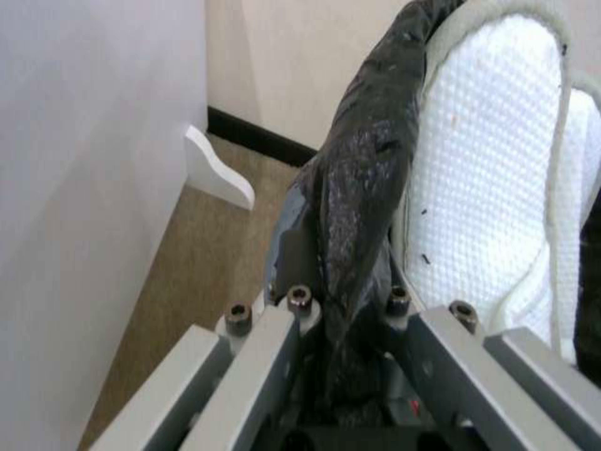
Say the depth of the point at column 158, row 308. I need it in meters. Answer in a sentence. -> It's roughly 0.479 m from the lens.
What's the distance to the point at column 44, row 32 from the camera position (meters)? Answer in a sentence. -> It's roughly 0.192 m from the lens.
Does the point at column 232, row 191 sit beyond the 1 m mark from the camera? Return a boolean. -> false
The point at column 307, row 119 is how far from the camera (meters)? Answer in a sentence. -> It's roughly 0.597 m from the lens.
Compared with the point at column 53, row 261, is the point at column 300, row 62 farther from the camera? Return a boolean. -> true
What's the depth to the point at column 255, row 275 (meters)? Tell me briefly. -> 0.552 m, roughly.
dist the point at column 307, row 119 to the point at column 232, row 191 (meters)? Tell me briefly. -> 0.176 m
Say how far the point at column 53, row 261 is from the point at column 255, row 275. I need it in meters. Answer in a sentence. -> I'd say 0.330 m.
